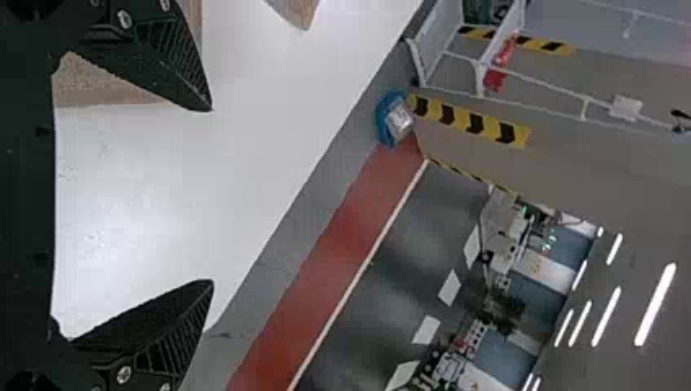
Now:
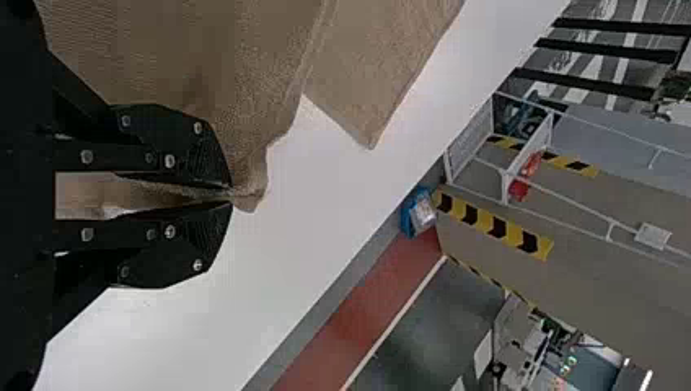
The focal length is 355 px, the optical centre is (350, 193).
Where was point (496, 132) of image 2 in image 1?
[466, 22]
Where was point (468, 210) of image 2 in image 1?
[444, 110]
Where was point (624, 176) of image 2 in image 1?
[600, 50]
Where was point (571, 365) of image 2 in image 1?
[551, 243]
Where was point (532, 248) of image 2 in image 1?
[509, 138]
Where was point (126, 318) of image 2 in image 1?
[71, 253]
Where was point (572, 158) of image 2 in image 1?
[547, 39]
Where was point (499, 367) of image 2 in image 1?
[488, 255]
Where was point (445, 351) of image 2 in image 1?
[437, 248]
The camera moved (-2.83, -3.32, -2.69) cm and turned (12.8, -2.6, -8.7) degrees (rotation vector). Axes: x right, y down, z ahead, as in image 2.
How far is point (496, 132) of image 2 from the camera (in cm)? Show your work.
In image 1: (466, 22)
Lens distortion: small
With the camera's turn undone = (466, 22) rotated by (-12.8, 2.6, 8.7) degrees = (493, 128)
Parallax in y = 128 - 132 = -4 px, too small to triangulate
Estimated depth: about 264.7 cm
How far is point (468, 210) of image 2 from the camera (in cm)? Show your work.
In image 1: (444, 110)
Lens distortion: small
With the camera's turn undone = (444, 110) rotated by (-12.8, 2.6, 8.7) degrees = (465, 206)
Parallax in y = 206 - 210 = -4 px, too small to triangulate
Estimated depth: about 229.4 cm
